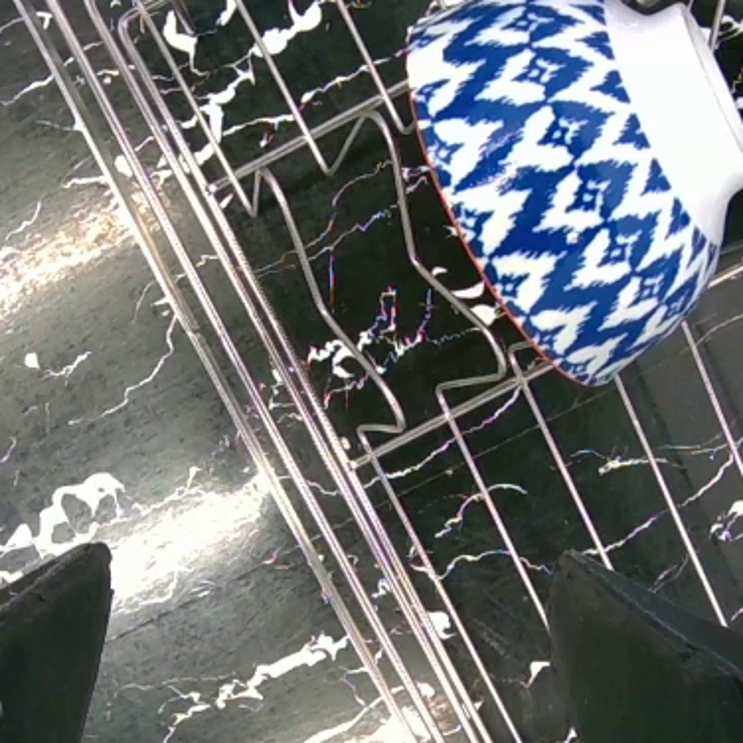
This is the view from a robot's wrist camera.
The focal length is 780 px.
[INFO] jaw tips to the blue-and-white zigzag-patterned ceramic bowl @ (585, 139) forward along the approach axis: 87 mm
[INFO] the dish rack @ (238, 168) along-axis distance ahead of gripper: 192 mm
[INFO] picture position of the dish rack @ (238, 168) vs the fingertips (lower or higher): higher
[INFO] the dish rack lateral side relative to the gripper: left
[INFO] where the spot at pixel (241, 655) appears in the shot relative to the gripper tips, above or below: below
